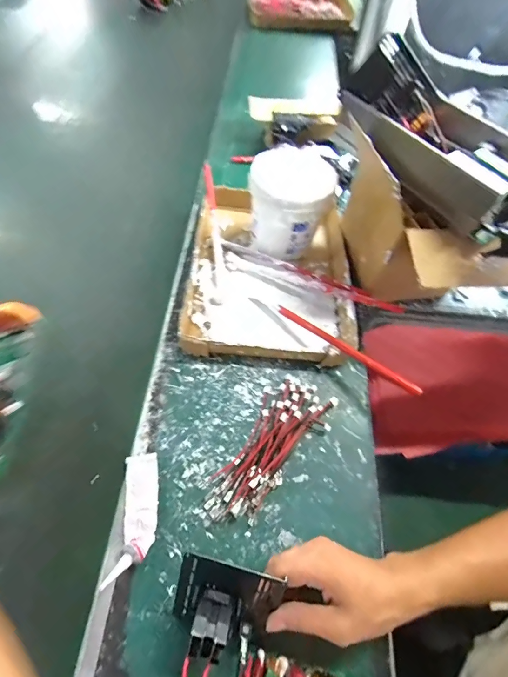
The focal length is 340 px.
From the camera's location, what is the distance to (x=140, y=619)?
0.315m

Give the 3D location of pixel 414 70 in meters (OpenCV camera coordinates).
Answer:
(0.198, -0.331, 0.424)

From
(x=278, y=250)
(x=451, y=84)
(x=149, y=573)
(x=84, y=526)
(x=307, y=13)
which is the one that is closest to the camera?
(x=149, y=573)

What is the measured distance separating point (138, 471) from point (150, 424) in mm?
55

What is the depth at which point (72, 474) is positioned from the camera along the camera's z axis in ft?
1.392

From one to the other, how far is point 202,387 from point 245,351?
7.3cm

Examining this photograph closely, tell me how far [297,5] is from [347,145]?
3.610 feet

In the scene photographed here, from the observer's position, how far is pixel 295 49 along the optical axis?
3.451 ft

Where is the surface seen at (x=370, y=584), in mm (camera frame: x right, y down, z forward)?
(102, 216, 298)

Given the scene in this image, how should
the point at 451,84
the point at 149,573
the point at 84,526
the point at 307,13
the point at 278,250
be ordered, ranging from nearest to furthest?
the point at 149,573 < the point at 84,526 < the point at 278,250 < the point at 451,84 < the point at 307,13

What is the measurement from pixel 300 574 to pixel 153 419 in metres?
0.228

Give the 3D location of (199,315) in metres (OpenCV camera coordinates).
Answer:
(-0.079, -0.033, 0.486)

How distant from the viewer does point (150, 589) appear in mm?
329

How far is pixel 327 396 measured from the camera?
0.438m

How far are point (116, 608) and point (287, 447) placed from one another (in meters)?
0.232

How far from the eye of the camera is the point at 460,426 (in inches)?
48.74

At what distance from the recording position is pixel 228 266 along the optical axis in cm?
52.5

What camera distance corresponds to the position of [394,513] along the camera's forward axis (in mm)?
1033

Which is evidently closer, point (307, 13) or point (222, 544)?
point (222, 544)

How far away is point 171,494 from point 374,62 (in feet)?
1.957

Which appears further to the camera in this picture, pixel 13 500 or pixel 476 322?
pixel 476 322

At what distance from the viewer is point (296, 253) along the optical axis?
1.789 feet

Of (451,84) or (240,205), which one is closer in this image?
(240,205)
